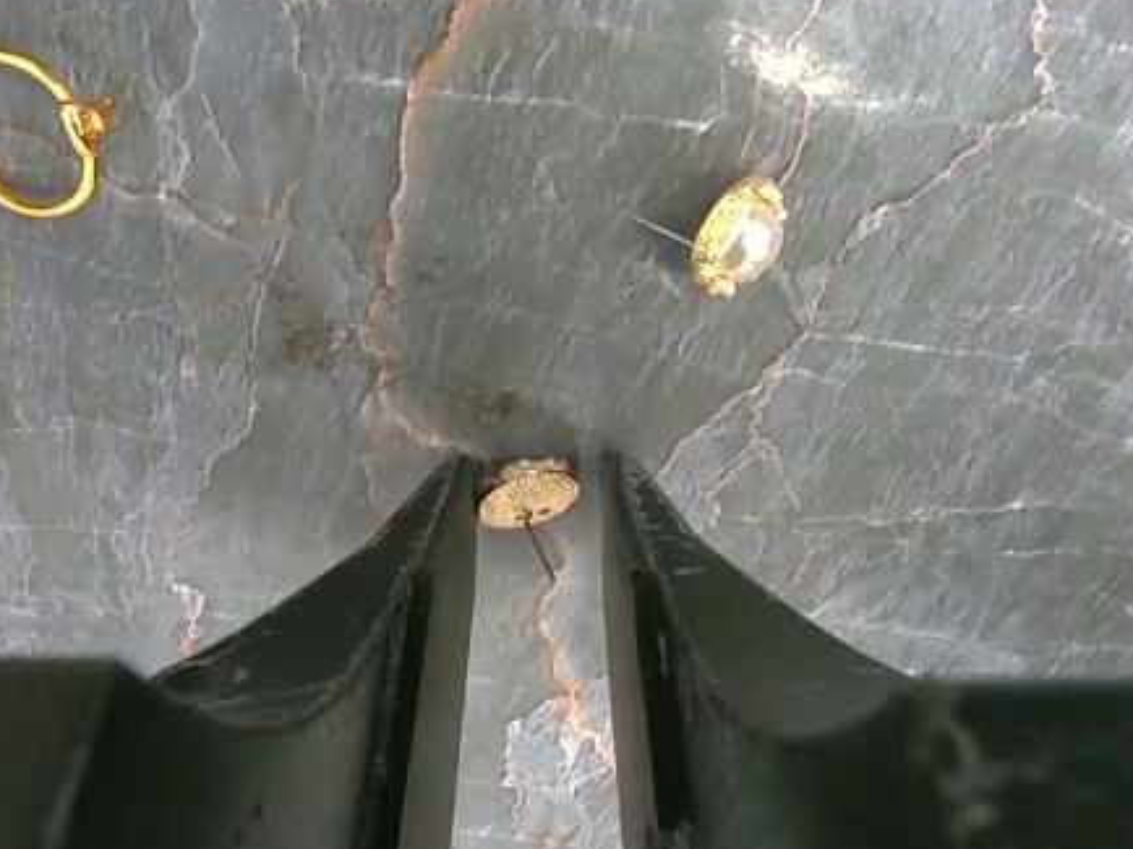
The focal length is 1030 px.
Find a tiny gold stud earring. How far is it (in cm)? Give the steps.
Position in the image: (528, 489)
Opposite edges: (482, 499), (552, 519)
Apparent size = √((552 - 482)² + (519 - 499)²) = 73 px
Real size ≈ 1.1 cm
Distance = focal length · real size / apparent size = 1030 · 1.1 / 73 = 15.5 cm
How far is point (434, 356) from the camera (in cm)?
14.1
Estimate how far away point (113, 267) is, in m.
0.135
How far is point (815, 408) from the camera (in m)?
0.144
